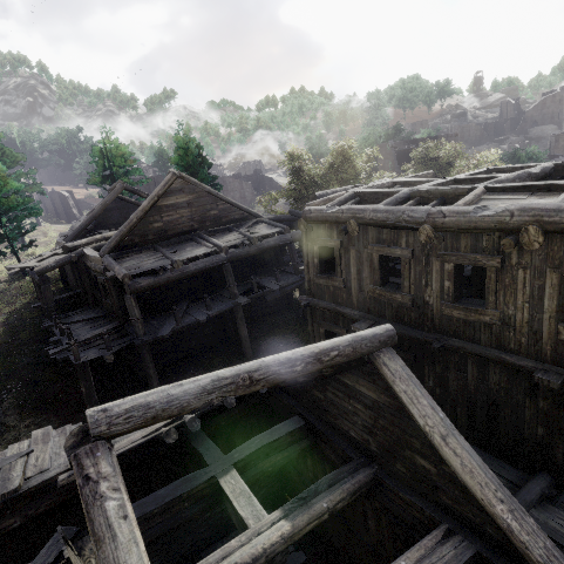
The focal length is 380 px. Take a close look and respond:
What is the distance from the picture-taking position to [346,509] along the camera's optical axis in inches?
361

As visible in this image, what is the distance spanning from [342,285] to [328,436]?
429 cm

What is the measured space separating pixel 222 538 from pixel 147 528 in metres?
5.45

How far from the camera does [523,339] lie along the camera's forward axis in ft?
22.9

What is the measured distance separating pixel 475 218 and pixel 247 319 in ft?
52.6

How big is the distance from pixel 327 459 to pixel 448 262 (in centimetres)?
551

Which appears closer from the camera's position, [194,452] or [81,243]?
[194,452]

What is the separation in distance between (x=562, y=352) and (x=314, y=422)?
5.34 metres

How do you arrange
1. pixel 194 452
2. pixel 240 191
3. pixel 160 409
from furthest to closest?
pixel 240 191 > pixel 194 452 > pixel 160 409

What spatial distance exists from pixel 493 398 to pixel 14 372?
827 inches

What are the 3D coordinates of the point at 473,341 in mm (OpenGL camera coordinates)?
(4181, -1305, -7909)

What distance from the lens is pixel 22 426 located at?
16.3m

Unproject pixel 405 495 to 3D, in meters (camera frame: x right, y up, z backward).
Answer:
(2.25, -3.89, -6.60)

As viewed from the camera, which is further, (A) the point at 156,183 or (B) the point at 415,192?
(A) the point at 156,183

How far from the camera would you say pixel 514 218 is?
652cm

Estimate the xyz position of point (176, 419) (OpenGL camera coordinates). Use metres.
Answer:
(-2.28, -3.01, -8.28)

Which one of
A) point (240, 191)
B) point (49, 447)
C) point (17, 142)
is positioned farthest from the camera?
point (17, 142)

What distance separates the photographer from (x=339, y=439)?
8280 millimetres

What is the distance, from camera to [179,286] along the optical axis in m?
18.9

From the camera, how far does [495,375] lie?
763cm

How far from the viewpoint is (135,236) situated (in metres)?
17.9

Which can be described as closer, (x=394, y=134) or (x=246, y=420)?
(x=246, y=420)

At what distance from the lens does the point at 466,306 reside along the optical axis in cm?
778
